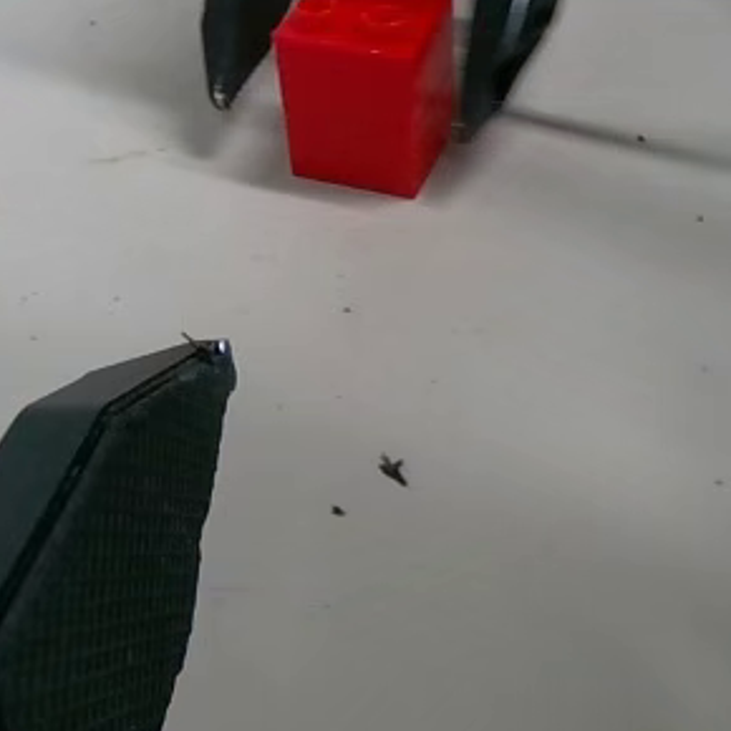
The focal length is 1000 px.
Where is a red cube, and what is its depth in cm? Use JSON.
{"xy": [366, 44], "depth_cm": 20.6}
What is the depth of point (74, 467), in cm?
7.0
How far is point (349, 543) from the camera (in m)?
0.170
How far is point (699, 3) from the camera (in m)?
0.307
